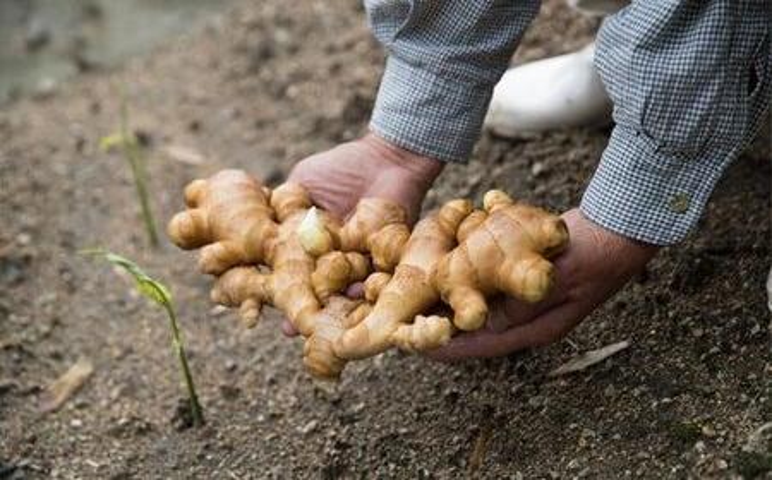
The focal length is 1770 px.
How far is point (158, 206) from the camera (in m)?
1.842
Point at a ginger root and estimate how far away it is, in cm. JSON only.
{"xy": [350, 252], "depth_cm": 130.3}
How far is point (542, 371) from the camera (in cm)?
140.8
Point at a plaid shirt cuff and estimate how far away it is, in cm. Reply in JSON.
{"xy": [649, 189], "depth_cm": 123.6}
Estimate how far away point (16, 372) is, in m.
1.565
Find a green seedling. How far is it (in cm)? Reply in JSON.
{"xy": [168, 307], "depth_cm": 139.9}
